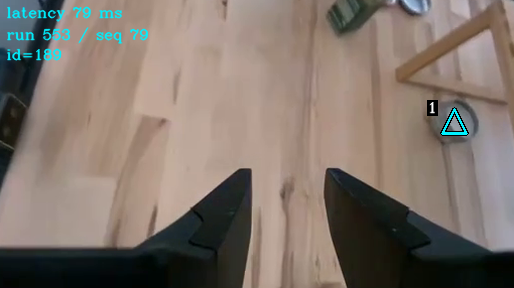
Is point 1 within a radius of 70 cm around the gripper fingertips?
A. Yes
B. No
A. Yes
